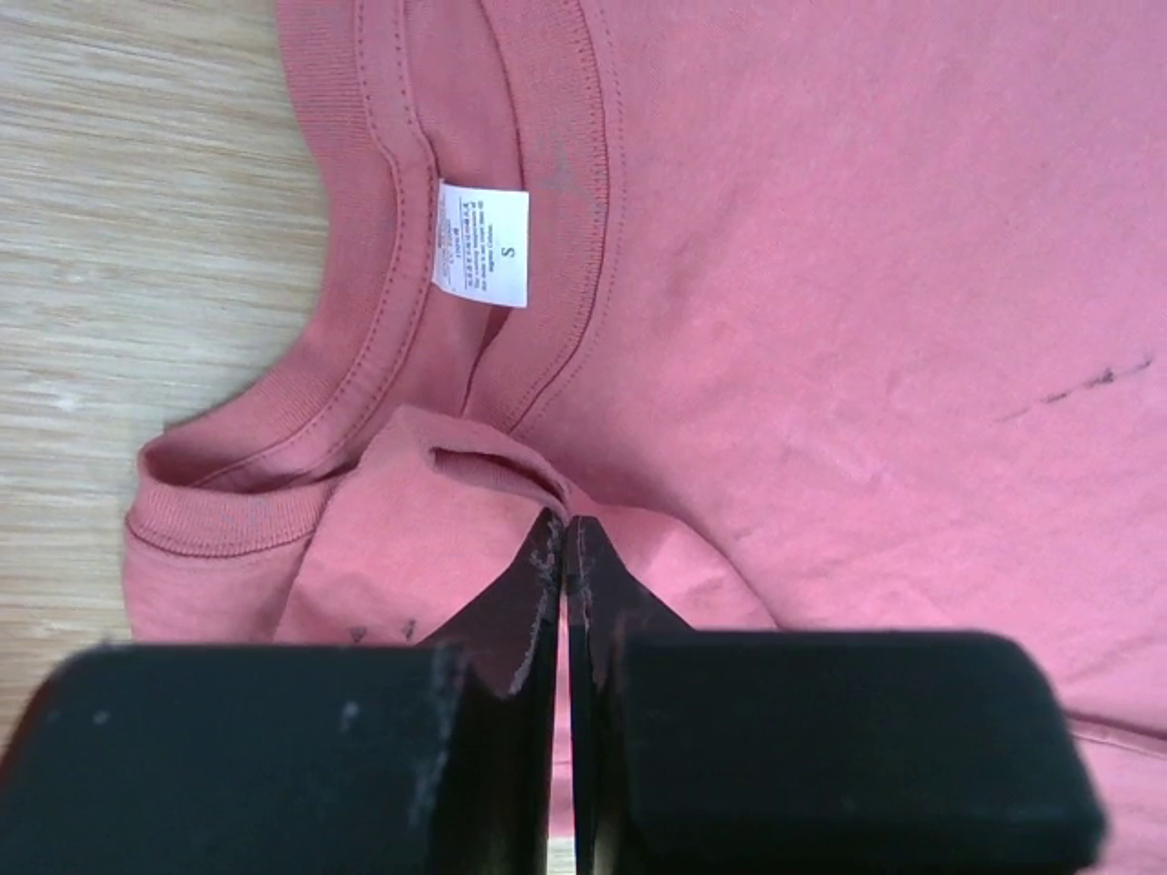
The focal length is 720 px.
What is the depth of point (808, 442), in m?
0.217
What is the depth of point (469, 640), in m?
0.083
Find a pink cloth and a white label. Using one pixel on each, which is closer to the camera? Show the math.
Pink cloth: at (836, 347), depth ≈ 20.6 cm
White label: at (480, 254), depth ≈ 16.4 cm
Depths: 16.4 < 20.6
Closer: white label
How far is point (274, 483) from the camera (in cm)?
19.3
